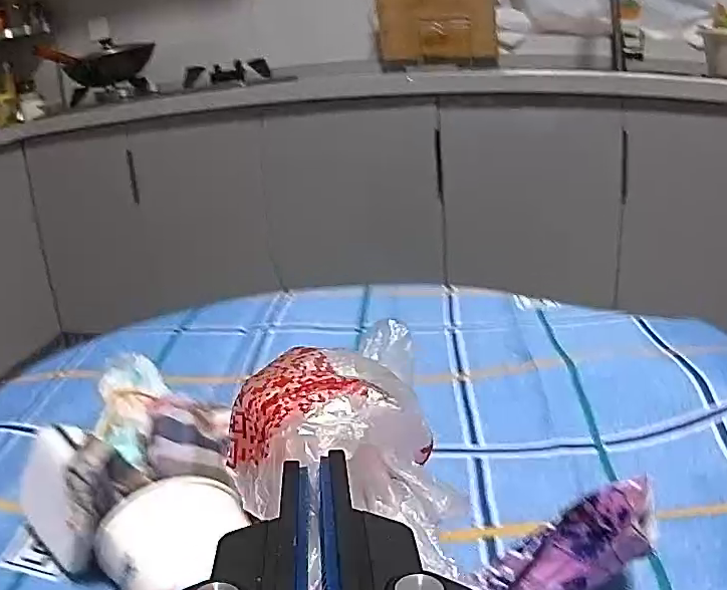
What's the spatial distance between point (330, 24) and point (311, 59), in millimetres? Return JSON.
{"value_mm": 133}
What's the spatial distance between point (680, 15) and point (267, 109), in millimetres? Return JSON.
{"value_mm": 1330}
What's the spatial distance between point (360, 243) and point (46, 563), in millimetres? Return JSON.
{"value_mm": 1293}
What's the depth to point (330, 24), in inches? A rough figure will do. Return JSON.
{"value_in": 73}
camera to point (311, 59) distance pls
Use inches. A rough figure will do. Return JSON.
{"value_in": 75}
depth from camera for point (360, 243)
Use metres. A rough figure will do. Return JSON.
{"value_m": 1.52}
